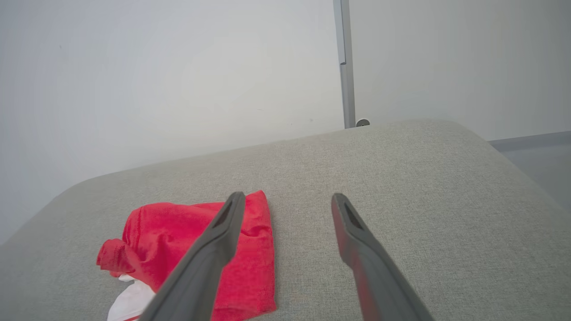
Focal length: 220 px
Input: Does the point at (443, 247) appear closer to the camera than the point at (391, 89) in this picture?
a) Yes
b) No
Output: a
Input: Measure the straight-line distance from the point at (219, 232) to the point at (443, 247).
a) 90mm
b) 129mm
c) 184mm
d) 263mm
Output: d
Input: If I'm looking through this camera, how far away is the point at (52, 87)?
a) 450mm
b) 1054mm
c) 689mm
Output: c
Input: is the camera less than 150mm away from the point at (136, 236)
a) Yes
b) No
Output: b
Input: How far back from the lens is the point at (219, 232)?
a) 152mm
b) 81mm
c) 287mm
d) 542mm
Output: b
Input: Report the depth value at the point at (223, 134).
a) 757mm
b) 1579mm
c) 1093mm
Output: a
